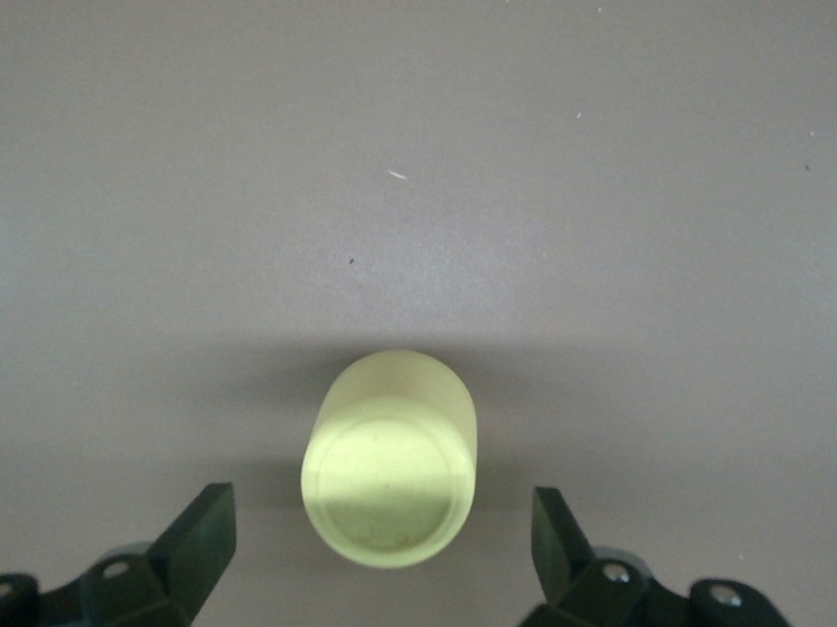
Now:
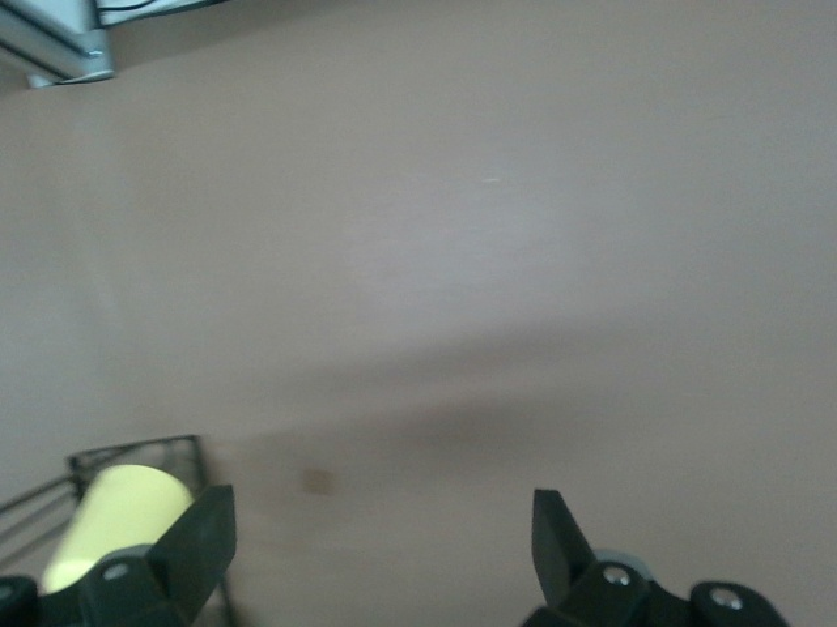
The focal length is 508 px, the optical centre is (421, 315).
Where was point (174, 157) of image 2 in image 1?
out of view
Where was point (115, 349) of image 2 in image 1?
out of view
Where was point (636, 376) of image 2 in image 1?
hidden
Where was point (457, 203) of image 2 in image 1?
[340, 206]
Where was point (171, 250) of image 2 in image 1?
out of view
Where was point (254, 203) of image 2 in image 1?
out of view
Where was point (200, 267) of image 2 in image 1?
out of view
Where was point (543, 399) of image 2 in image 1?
[414, 603]
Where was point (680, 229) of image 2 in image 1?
[722, 351]
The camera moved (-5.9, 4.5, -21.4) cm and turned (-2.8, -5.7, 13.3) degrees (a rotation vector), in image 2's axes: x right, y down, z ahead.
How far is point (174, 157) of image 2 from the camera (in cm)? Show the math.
Match in image 1: out of view, so can't triangulate
Depth ≈ 47.6 cm
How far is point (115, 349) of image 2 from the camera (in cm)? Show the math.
Match in image 1: out of view, so can't triangulate
Depth ≈ 49.2 cm
